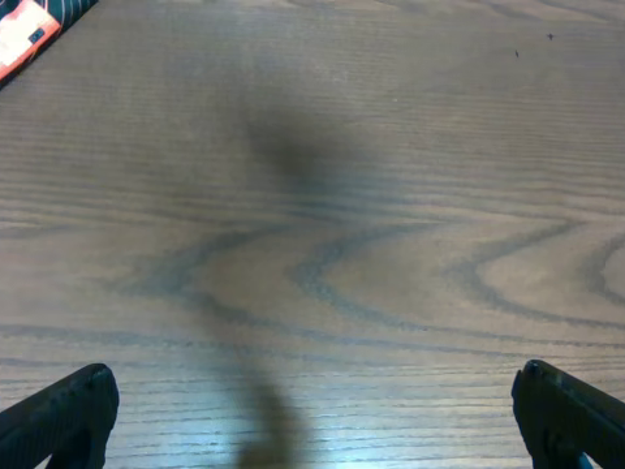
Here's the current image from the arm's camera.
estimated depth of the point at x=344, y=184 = 30.4 centimetres.
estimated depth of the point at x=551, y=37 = 35.6 centimetres.
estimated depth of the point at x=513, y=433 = 27.1 centimetres.
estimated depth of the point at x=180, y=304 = 27.3 centimetres.
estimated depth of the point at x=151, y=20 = 32.5 centimetres.
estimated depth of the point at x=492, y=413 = 27.3 centimetres.
